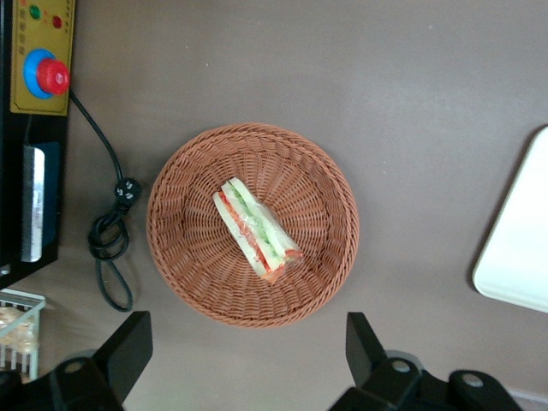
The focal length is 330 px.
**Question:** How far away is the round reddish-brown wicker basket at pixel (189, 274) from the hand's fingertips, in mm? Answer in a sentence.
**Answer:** The gap between the jaw tips and the round reddish-brown wicker basket at pixel (189, 274) is about 362 millimetres.

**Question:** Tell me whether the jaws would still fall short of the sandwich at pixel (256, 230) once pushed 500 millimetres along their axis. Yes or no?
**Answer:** no

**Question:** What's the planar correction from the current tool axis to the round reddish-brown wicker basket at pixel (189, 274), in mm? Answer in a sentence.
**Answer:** The in-plane displacement from the gripper axis to the round reddish-brown wicker basket at pixel (189, 274) amounts to 117 millimetres left and 101 millimetres down.

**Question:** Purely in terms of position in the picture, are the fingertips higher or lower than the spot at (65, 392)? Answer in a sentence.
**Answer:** The fingertips are higher in the picture.

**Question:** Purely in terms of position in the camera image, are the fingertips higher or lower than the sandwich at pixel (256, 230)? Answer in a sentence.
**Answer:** In the camera image, the fingertips appear lower than the sandwich at pixel (256, 230).

